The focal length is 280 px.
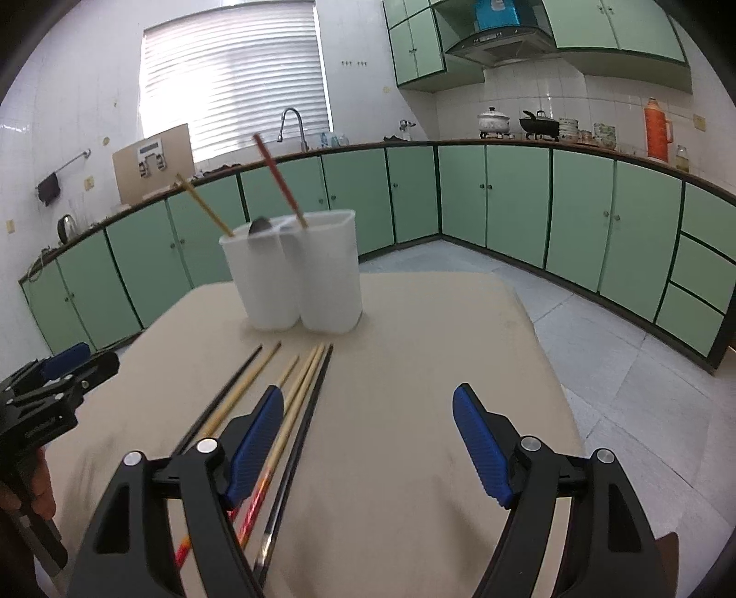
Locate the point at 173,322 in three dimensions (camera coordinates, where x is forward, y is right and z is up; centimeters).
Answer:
(39.2, -32.7, -1.6)

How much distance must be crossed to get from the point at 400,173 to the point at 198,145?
4.886 feet

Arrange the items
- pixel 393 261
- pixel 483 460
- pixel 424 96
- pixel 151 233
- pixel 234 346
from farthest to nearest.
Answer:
pixel 424 96 → pixel 393 261 → pixel 151 233 → pixel 234 346 → pixel 483 460

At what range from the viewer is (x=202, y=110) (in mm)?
1370

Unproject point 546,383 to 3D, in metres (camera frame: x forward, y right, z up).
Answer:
(0.206, 0.156, -0.062)

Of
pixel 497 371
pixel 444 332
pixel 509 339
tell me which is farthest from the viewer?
pixel 444 332

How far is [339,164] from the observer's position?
152.7cm

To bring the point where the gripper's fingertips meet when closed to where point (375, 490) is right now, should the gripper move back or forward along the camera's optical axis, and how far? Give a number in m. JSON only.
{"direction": "forward", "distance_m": 0.027}

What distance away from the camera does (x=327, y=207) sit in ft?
5.28

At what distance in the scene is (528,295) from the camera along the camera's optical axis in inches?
50.43

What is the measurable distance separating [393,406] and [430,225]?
6.707 feet

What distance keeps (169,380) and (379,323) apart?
26.4cm

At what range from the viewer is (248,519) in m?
0.14

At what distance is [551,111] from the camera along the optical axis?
49.18 inches

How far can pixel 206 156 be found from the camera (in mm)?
1562

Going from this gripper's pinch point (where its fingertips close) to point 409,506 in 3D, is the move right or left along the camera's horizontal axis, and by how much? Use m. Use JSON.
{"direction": "right", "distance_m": 0.024}

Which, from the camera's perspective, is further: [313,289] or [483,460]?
[313,289]

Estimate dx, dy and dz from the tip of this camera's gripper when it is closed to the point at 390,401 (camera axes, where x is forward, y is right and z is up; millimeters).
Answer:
(93, 17, -35)

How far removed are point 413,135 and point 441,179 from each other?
738 millimetres

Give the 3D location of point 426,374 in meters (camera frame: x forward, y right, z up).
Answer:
(0.243, 0.052, -0.054)

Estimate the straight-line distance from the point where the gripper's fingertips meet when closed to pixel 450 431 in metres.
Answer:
0.10

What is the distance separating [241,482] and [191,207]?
1.63m

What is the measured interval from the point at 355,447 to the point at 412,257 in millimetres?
1782

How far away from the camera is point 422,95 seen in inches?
80.99

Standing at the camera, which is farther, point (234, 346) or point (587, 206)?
point (587, 206)

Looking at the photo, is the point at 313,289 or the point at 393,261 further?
the point at 393,261

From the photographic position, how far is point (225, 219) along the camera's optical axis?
4.501 feet
